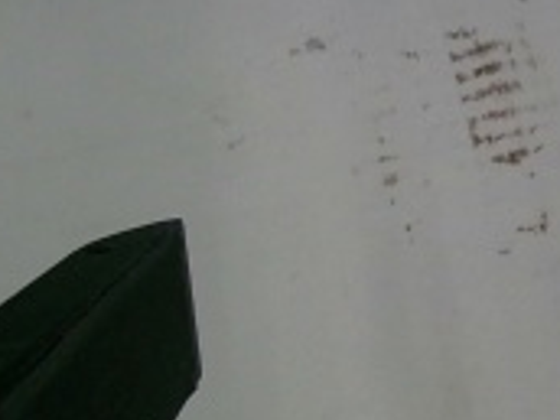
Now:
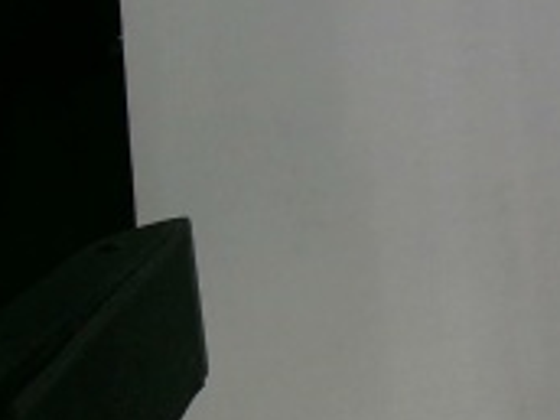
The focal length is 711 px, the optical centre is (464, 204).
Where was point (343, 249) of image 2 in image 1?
out of view
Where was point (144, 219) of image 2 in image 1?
out of view
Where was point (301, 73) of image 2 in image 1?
hidden
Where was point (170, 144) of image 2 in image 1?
out of view
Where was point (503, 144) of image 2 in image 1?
[328, 372]
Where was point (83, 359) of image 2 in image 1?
on the gripper
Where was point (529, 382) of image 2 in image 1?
out of view
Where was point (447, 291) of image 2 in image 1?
out of view
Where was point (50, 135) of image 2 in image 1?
out of view
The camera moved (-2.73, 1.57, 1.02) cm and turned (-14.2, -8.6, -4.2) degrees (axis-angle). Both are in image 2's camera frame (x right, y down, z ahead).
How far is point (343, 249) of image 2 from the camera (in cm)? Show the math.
Match in image 1: out of view, so can't triangulate
Estimated depth ≈ 27.3 cm
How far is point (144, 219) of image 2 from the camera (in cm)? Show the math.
Match in image 1: out of view, so can't triangulate
Estimated depth ≈ 27.6 cm
